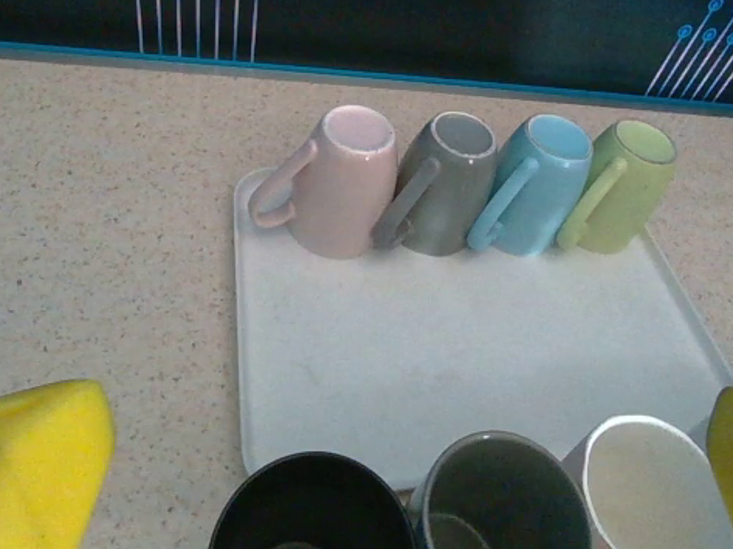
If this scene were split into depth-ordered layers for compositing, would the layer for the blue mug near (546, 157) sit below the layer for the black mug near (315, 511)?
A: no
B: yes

B

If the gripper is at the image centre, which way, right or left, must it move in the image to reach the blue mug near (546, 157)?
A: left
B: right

B

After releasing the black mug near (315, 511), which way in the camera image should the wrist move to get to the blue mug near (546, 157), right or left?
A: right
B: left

A

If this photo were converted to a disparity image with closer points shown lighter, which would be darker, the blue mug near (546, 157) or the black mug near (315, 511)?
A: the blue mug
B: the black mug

A

